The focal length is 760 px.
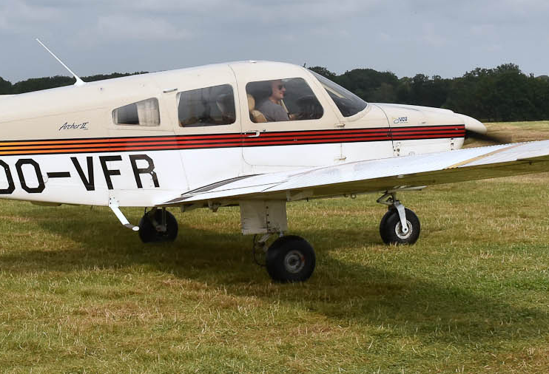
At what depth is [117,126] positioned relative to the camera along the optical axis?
8.61m

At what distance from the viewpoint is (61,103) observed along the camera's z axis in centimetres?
847

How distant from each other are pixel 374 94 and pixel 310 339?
6.90 m

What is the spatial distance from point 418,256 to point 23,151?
16.4 ft

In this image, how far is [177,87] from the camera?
8890mm

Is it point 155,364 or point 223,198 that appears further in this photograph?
point 223,198

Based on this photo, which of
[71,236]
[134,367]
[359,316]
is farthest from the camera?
[71,236]

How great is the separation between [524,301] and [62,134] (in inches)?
200

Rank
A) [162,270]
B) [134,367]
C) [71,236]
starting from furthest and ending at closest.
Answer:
[71,236]
[162,270]
[134,367]

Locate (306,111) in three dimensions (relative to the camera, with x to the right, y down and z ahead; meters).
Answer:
(0.39, -0.94, 9.41)

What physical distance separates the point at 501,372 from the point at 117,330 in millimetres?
3081

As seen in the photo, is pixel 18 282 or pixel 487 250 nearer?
pixel 18 282

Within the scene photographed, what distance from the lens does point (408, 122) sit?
10174 millimetres

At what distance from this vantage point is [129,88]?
8.80 meters

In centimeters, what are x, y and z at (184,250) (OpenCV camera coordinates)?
(-125, 88, 1050)

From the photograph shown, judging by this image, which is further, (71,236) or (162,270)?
(71,236)

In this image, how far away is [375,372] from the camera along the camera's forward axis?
5.65m

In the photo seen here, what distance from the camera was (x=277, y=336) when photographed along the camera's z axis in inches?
256

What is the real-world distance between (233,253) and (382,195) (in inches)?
84.8

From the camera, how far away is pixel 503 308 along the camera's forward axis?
7.37 meters

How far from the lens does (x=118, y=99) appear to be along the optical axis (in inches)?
341

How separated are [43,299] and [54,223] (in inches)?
218

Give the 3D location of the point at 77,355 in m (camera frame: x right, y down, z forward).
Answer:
(-1.55, 1.32, 5.93)
